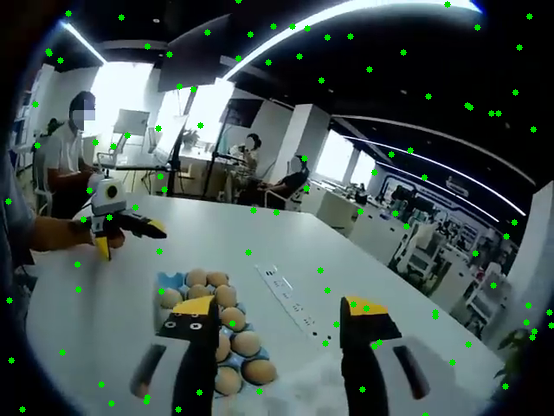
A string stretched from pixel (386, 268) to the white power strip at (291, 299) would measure 57.5 centimetres.
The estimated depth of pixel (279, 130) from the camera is 465.9 centimetres.
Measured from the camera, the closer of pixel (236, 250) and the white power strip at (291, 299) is the white power strip at (291, 299).
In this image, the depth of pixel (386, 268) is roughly 71.8 centimetres.
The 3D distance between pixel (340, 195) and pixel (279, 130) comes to 278.4 centimetres.
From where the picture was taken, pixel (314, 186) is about 349.0 centimetres away.
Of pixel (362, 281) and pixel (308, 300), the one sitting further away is pixel (362, 281).
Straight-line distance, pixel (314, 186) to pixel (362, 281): 306.3 centimetres.
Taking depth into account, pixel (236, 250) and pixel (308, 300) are 24.7 centimetres apart.
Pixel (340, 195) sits 301.8 centimetres from the camera.
